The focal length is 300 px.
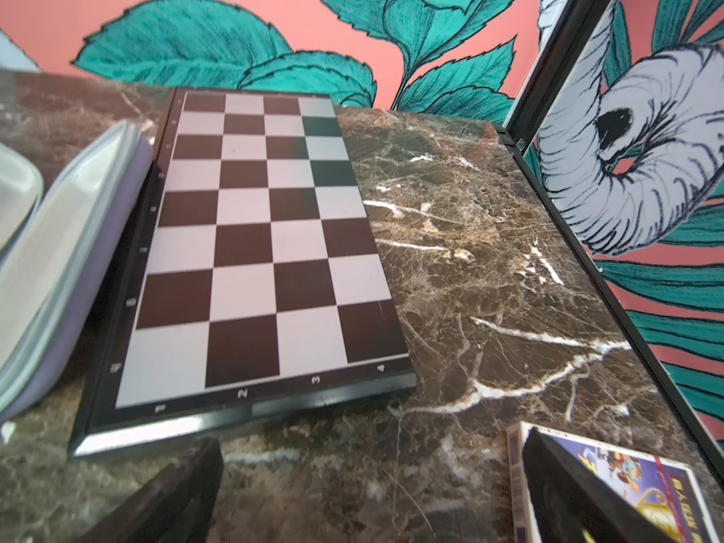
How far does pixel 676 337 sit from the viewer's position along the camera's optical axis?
251 millimetres

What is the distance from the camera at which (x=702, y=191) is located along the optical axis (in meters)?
0.244

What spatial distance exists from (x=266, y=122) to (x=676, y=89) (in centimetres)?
36.0

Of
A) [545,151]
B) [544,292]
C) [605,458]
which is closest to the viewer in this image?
[605,458]

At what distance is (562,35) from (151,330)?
502 millimetres

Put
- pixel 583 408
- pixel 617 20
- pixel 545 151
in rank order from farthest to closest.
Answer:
pixel 545 151
pixel 617 20
pixel 583 408

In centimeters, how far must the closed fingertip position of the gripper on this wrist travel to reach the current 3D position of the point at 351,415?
6.7

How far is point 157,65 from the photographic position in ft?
1.191

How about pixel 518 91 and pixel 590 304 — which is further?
pixel 518 91

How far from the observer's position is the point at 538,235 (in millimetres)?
269

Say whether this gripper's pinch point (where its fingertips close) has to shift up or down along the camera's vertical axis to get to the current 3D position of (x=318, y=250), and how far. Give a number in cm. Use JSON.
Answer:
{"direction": "up", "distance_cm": 6.5}

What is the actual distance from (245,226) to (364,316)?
91 millimetres

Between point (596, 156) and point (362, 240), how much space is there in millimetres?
316

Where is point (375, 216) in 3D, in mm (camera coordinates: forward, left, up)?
(247, -11, 41)

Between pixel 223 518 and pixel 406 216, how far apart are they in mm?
211

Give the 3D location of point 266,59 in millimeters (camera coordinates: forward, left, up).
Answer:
(371, 113, 235)

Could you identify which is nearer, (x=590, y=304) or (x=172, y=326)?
(x=172, y=326)

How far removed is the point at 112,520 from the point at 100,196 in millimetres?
149

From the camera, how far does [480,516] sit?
140mm

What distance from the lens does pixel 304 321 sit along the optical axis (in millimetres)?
157

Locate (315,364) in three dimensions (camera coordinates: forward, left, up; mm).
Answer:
(144, 22, -41)

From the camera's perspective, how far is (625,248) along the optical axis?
301 millimetres

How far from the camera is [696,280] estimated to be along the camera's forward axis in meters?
0.243

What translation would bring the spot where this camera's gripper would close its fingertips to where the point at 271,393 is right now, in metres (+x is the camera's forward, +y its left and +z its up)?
(0.039, 0.042, 0.003)

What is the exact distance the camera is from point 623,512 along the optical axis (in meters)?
0.061

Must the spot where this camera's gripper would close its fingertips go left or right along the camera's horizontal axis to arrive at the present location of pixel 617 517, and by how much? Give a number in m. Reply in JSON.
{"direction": "right", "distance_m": 0.050}
